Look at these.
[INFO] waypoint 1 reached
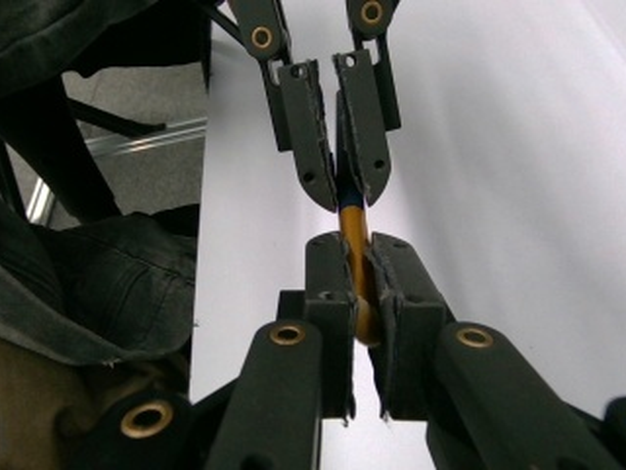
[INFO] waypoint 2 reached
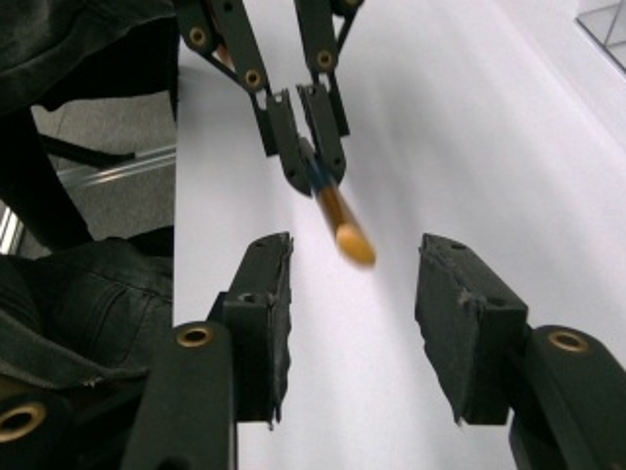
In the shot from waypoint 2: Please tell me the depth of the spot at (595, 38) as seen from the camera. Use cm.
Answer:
28.7
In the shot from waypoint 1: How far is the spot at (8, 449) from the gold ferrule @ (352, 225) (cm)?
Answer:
26.1
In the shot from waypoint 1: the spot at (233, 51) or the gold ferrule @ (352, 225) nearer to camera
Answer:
gold ferrule @ (352, 225)
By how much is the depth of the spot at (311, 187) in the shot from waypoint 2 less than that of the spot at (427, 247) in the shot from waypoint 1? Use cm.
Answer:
4.8
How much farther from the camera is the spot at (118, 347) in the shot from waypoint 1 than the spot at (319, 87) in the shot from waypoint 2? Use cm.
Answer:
13.2
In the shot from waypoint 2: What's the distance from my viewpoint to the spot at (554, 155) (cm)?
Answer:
24.2
